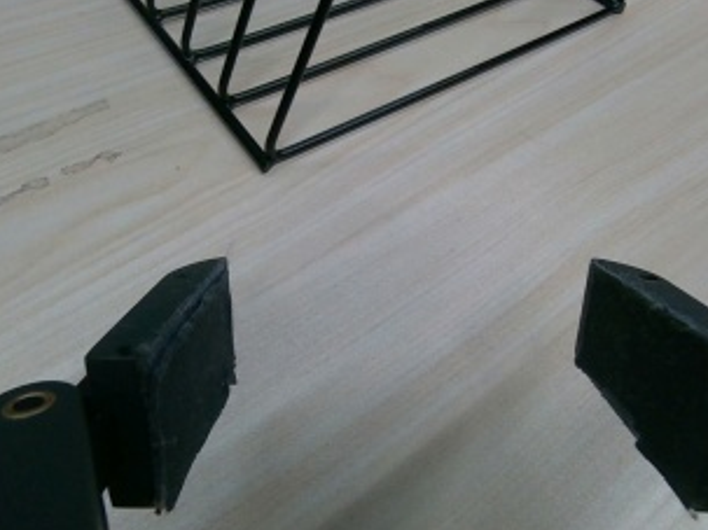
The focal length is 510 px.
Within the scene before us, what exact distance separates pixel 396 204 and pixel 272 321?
0.188 feet

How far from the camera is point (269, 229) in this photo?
0.530ft

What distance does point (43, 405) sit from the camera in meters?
0.064

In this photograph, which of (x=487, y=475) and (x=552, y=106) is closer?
(x=487, y=475)

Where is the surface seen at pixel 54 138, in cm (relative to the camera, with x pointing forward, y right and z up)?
(17.7, -10.4, 4.4)

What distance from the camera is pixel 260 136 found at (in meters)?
0.183

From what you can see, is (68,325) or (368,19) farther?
(368,19)

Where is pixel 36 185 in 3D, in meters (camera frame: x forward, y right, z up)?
(0.166, -0.104, 0.026)

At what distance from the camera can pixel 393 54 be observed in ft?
0.691

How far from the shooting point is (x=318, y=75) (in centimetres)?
20.2

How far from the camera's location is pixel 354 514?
120 mm

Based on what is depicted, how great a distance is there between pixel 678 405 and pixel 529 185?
0.375ft

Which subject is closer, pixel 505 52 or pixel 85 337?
pixel 85 337

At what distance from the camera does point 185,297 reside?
0.264 ft

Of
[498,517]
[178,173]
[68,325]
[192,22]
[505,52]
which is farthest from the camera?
[505,52]

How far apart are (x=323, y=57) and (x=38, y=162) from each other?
0.371ft

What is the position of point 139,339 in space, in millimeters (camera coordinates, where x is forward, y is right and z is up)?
(68, -29, -10)

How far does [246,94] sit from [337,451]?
0.133m

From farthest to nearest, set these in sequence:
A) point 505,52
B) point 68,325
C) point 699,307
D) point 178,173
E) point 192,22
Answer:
1. point 505,52
2. point 192,22
3. point 178,173
4. point 68,325
5. point 699,307

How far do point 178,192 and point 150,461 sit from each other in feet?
0.380

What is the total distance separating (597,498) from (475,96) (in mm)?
146

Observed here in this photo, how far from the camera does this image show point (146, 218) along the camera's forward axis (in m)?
0.162

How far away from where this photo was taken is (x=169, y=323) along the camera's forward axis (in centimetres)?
7.3
